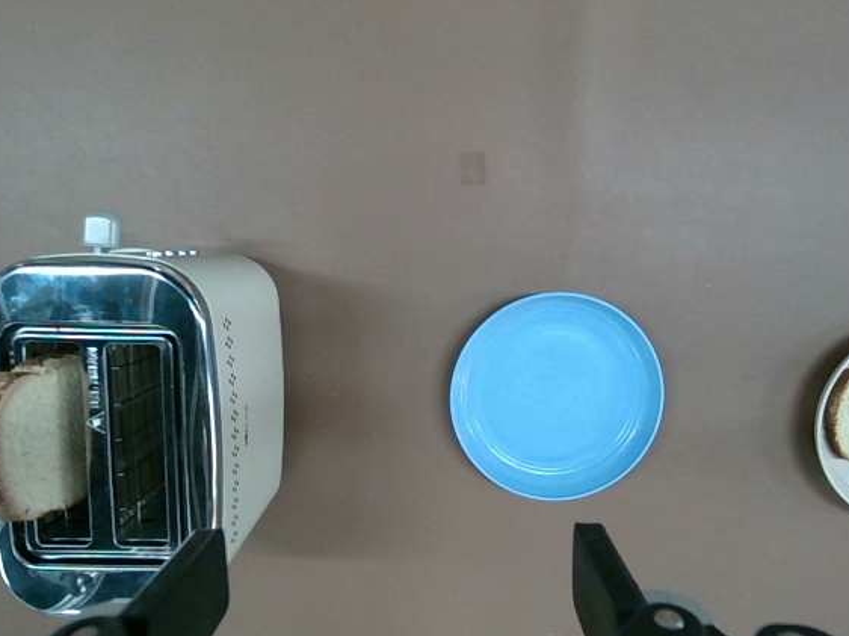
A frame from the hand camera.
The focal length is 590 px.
| lateral and vertical TCP move to the toaster | 16.1 centimetres to the left and 3.6 centimetres up |
| forward fingertip travel left to the bread seen at <29, 410> | 19.2 centimetres |
| fingertip plane to the toaster | 21.1 centimetres |
